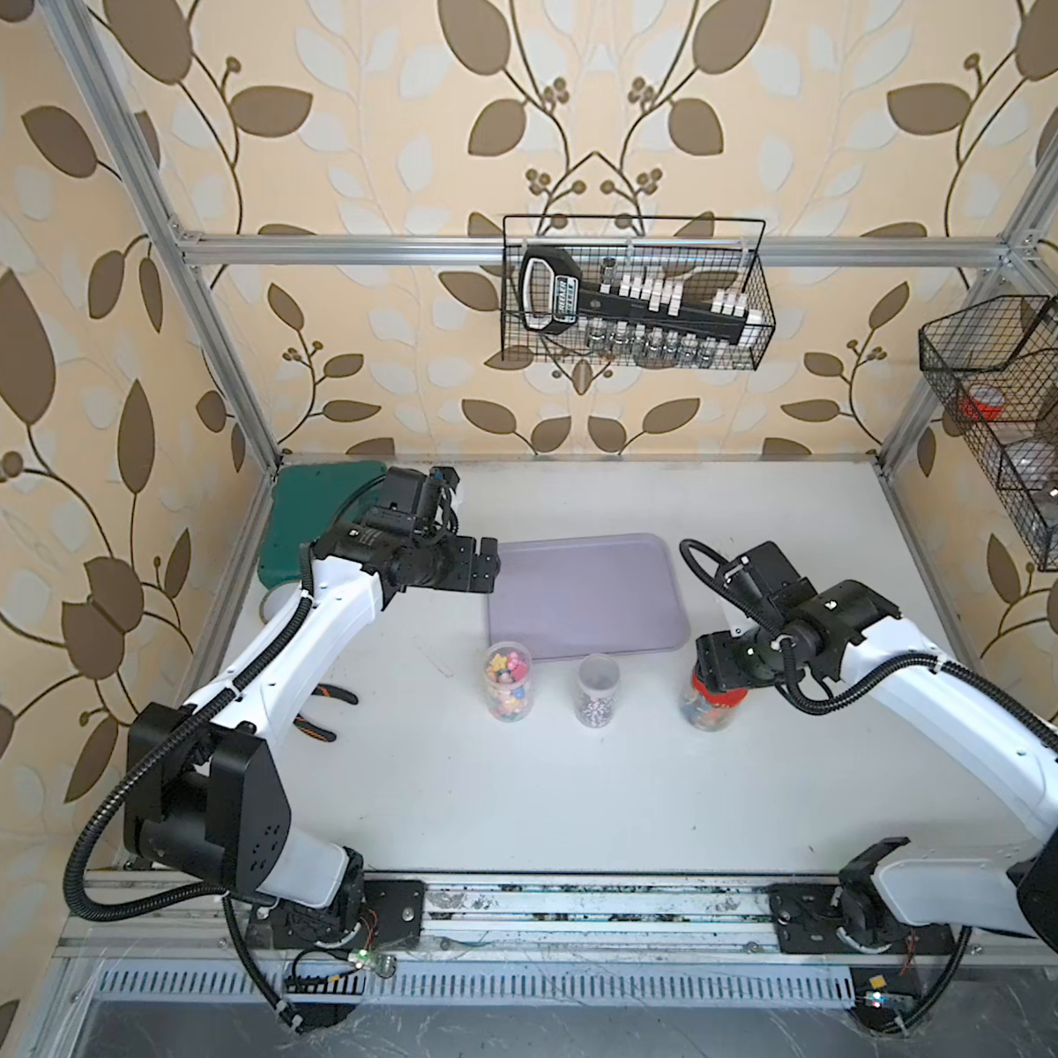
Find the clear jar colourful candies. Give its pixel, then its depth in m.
(508, 665), 0.866 m
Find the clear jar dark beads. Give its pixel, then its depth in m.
(597, 680), 0.865 m
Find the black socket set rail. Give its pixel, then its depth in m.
(628, 316), 0.873 m
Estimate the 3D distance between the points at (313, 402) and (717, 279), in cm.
71.8
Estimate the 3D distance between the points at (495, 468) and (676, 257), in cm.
49.2
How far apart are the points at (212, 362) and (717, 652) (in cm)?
91.0
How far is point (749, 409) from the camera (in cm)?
117.9
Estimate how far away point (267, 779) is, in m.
0.439
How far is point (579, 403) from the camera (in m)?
1.165
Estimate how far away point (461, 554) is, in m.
0.759
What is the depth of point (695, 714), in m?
0.868
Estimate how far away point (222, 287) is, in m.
0.997
